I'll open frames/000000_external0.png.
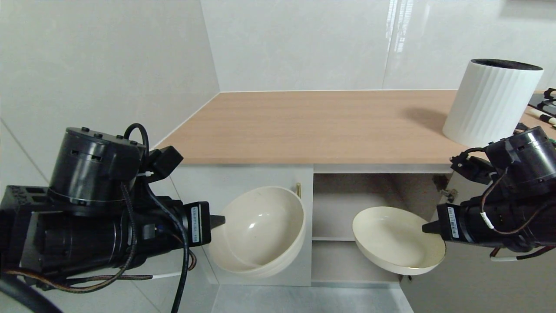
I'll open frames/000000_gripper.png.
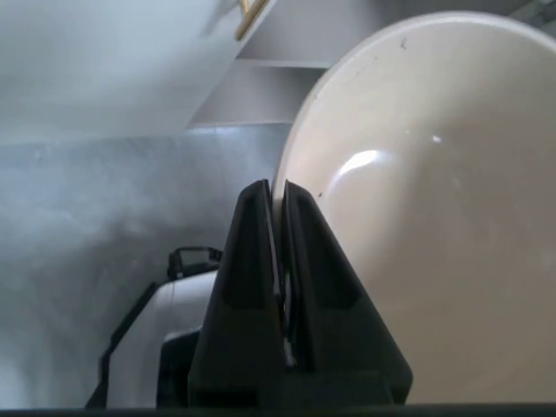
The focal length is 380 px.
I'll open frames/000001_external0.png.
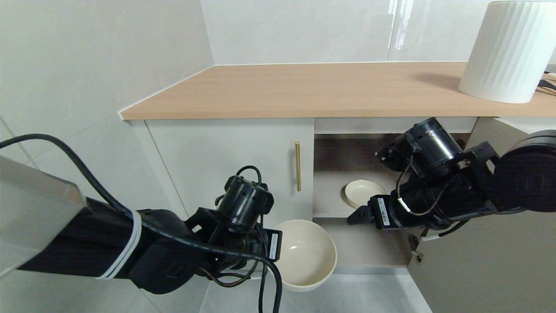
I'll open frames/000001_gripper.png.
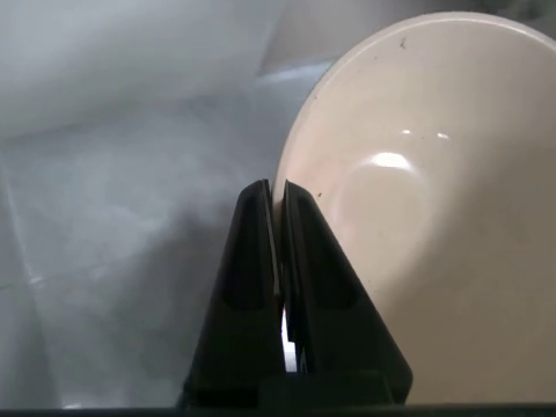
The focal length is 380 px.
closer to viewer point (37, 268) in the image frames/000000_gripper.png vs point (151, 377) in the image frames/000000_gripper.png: point (151, 377) in the image frames/000000_gripper.png
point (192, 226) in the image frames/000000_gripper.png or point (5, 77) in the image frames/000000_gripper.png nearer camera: point (5, 77) in the image frames/000000_gripper.png
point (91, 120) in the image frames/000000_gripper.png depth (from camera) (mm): 645
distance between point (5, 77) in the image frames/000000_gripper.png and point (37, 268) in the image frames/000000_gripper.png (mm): 465
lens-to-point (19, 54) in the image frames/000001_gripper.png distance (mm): 320
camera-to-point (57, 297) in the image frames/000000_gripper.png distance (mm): 769
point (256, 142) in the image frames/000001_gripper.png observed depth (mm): 702
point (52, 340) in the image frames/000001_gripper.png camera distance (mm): 617
